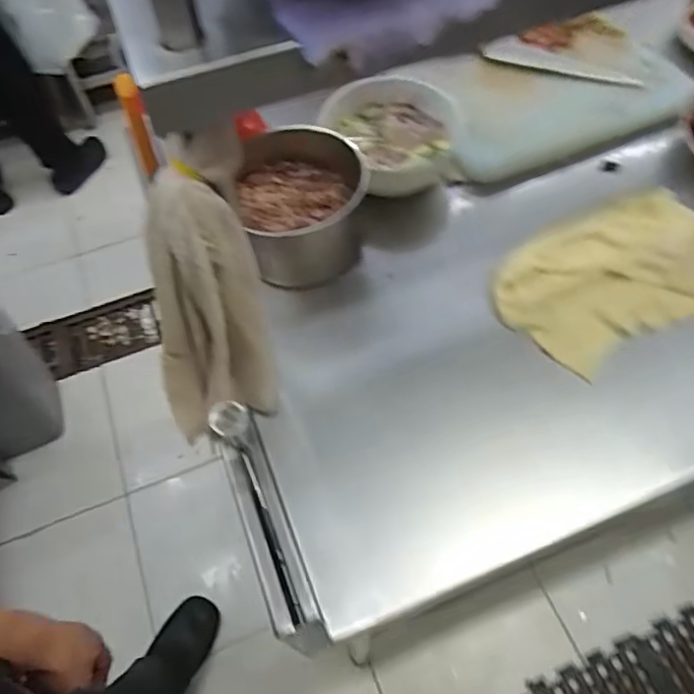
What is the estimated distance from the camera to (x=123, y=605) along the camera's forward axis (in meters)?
1.408

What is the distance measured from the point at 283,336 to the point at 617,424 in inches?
14.91

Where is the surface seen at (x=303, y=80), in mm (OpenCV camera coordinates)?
(-27, -164, 360)

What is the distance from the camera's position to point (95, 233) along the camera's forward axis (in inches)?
72.06

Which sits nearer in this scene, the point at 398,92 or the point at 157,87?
the point at 157,87

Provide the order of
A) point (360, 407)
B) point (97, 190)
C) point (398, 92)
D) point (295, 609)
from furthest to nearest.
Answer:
1. point (97, 190)
2. point (398, 92)
3. point (360, 407)
4. point (295, 609)

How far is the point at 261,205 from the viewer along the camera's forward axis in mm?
733

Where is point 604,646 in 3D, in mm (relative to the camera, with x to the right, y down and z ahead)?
(529, 605, 1342)

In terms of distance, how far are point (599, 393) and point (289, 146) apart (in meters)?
0.468

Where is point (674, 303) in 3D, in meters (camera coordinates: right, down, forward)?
(0.394, -0.057, 0.747)

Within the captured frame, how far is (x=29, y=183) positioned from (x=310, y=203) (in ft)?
4.953

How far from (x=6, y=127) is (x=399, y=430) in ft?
5.487

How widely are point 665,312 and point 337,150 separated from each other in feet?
1.458

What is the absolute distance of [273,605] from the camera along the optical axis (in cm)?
60.0

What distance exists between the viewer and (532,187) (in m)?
0.847

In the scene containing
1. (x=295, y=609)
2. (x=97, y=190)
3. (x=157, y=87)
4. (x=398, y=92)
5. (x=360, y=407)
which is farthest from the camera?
(x=97, y=190)

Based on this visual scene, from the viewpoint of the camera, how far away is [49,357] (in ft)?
5.501

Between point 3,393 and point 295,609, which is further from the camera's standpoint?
point 3,393

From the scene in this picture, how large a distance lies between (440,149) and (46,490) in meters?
1.257

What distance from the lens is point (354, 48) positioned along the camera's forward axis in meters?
0.358

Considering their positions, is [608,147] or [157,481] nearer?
[608,147]

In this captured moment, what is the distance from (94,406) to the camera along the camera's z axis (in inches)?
64.05

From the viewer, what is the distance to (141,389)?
1636 millimetres
